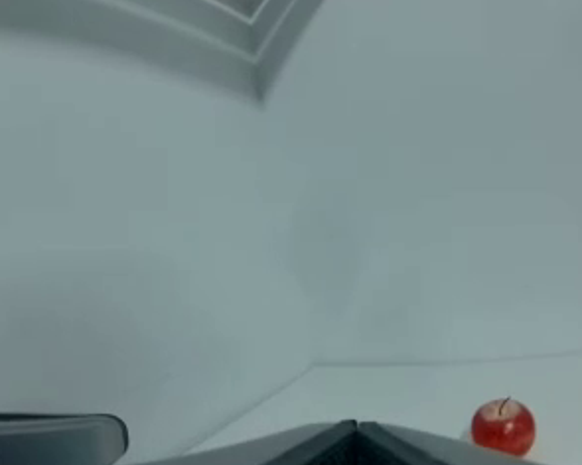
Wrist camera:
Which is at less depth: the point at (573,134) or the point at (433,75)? The point at (573,134).
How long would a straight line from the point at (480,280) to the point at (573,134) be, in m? 0.355 m.
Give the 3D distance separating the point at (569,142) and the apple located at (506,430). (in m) 0.536 m.
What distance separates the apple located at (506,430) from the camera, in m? 0.226 m.
